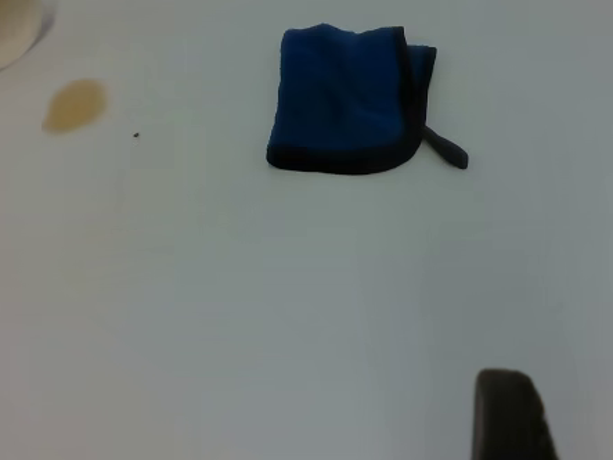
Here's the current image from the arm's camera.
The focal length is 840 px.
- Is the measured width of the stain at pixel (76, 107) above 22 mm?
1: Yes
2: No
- 1
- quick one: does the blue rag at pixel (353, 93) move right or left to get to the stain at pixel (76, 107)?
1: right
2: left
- 2
